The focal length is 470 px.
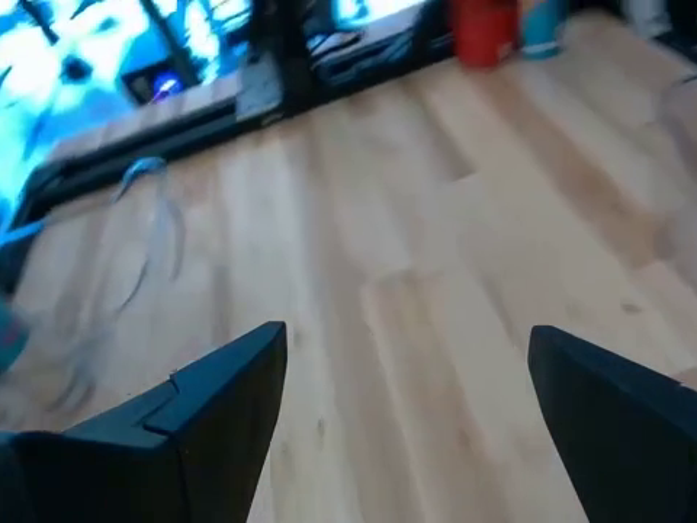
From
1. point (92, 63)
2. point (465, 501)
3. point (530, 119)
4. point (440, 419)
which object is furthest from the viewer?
point (92, 63)

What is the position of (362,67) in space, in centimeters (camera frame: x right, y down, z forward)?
(1.7, -23.3, 56.6)

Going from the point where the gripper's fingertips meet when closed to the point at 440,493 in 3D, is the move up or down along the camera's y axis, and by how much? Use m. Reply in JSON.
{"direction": "down", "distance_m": 0.110}

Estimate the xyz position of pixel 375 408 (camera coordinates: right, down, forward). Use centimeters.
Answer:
(1.8, 9.6, 30.5)

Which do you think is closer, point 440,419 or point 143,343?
point 440,419

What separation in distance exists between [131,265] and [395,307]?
0.285 meters

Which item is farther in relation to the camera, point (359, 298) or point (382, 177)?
point (382, 177)

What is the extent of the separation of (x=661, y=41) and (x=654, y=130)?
0.498 ft

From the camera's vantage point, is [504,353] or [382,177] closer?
[504,353]

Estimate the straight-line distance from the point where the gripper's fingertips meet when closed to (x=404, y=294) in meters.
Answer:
0.251

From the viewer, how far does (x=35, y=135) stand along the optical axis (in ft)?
9.766

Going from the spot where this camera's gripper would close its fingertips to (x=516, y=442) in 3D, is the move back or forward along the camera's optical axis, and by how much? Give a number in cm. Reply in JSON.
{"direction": "forward", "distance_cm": 15.7}

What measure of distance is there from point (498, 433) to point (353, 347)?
116 millimetres

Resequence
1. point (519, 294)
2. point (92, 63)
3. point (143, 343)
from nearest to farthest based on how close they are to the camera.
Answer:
point (519, 294)
point (143, 343)
point (92, 63)

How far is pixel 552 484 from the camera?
246 millimetres

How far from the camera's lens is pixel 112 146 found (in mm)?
641

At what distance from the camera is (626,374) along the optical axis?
0.251 feet

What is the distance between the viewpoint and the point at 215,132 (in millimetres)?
582

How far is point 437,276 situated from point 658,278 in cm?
14.9

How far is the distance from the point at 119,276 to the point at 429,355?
0.324 metres

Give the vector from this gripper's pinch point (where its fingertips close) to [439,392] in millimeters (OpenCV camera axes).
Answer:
(44, 64, 190)

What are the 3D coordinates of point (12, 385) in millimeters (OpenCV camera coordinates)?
(-235, 87, 335)

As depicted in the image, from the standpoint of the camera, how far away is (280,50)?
0.537 meters

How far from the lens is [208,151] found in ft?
1.911

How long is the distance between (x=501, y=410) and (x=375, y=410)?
0.079 m

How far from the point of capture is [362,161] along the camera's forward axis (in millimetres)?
482

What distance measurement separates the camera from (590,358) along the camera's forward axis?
84 millimetres
